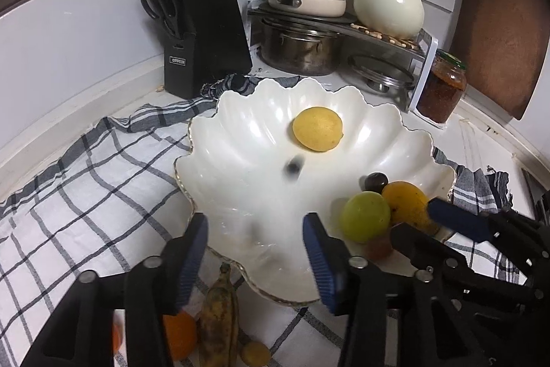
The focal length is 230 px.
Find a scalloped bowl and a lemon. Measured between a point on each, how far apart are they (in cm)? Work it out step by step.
Scalloped bowl: pixel (391, 128), depth ≈ 27.3 cm
Lemon: pixel (317, 128), depth ≈ 26.0 cm
Difference across the image ≈ 11.0 cm
Depth difference = 27.3 - 26.0 = 1.3 cm
Total distance = √(difference across the image² + depth difference²) = √(11.0² + 1.3²) = 11.1 cm
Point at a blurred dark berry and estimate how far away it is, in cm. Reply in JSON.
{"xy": [293, 166], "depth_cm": 27.5}
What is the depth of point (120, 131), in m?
0.316
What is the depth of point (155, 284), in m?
0.065
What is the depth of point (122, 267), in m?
0.180
